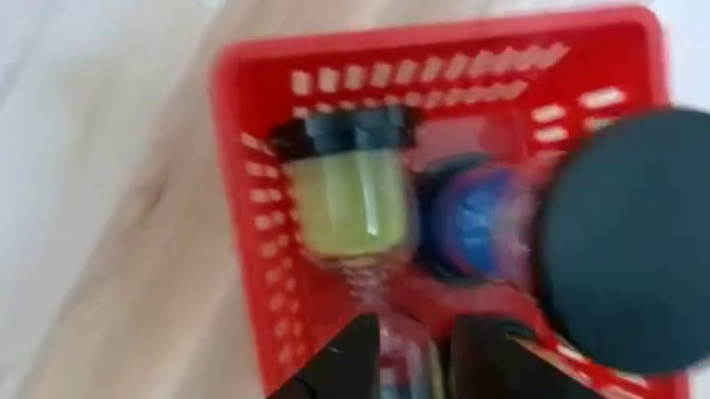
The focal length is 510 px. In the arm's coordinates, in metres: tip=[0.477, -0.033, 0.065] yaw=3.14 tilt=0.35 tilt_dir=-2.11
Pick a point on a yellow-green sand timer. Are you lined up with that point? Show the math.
Yellow-green sand timer: at (352, 206)
Going straight down, the gripper lands at: (359, 285)
Error right in the image ≈ -0.010 m
Error up in the image ≈ 0.027 m
Image right, in the arm's axes = (cos(yaw), sin(yaw)) = (cos(3.14), sin(3.14)) = (-1.000, 0.002)
Image up, in the arm's axes = (-sin(yaw), cos(yaw)) = (-0.002, -1.000)
Move = error right × image right + error up × image up = -0.010 × (-1.000, 0.002) + 0.027 × (-0.002, -1.000) = (0.010, -0.027) m
New position = tip + move = (0.477, -0.033) + (0.010, -0.027) = (0.487, -0.060) m
Length of the move = √(0.010² + (-0.027)²) = 0.029 m
Lined up (within 0.02 m)? 0.029 ≥ 0.02, so no
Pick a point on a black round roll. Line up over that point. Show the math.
Black round roll: at (658, 237)
Going straight down, the gripper lands at: (359, 285)
Error right in the image ≈ 0.027 m
Error up in the image ≈ 0.022 m
Image right, in the arm's axes = (cos(yaw), sin(yaw)) = (cos(3.14), sin(3.14)) = (-1.000, 0.002)
Image up, in the arm's axes = (-sin(yaw), cos(yaw)) = (-0.002, -1.000)
Move = error right × image right + error up × image up = 0.027 × (-1.000, 0.002) + 0.022 × (-0.002, -1.000) = (-0.027, -0.022) m
New position = tip + move = (0.477, -0.033) + (-0.027, -0.022) = (0.450, -0.055) m
Length of the move = √((-0.027)² + (-0.022)²) = 0.035 m
Already lined up (within 0.02 m)? 0.035 ≥ 0.02, so no
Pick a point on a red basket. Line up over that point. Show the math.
Red basket: at (258, 151)
Going straight down, the gripper lands at: (359, 285)
Error right in the image ≈ -0.034 m
Error up in the image ≈ 0.041 m
Image right, in the arm's axes = (cos(yaw), sin(yaw)) = (cos(3.14), sin(3.14)) = (-1.000, 0.002)
Image up, in the arm's axes = (-sin(yaw), cos(yaw)) = (-0.002, -1.000)
Move = error right × image right + error up × image up = -0.034 × (-1.000, 0.002) + 0.041 × (-0.002, -1.000) = (0.034, -0.041) m
New position = tip + move = (0.477, -0.033) + (0.034, -0.041) = (0.511, -0.074) m
Length of the move = √(0.034² + (-0.041)²) = 0.053 m
Already lined up (within 0.02 m)? 0.053 ≥ 0.02, so no
